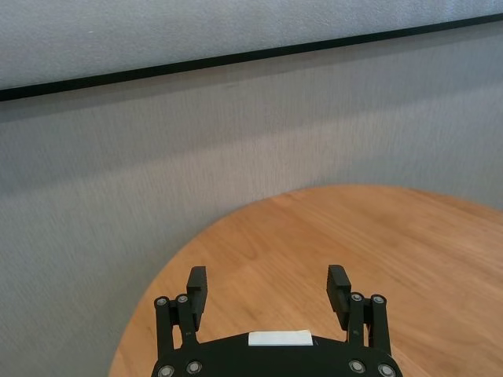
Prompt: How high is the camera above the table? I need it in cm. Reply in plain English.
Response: The camera is at 31.0cm.

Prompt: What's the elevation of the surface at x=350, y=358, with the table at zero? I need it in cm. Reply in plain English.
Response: It's 21.1cm up.

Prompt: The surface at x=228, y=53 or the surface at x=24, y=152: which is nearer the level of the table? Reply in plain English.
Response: The surface at x=24, y=152 is lower.

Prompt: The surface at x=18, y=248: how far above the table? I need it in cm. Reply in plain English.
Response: Its height is 3.9cm.

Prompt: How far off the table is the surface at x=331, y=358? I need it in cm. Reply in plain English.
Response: It's 21.2cm up.

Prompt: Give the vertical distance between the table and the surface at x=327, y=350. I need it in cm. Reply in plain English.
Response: It's 21.1cm up.

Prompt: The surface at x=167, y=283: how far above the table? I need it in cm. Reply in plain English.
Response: Its height is 0.0cm.

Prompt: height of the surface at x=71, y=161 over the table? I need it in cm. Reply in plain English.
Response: Its height is 14.7cm.

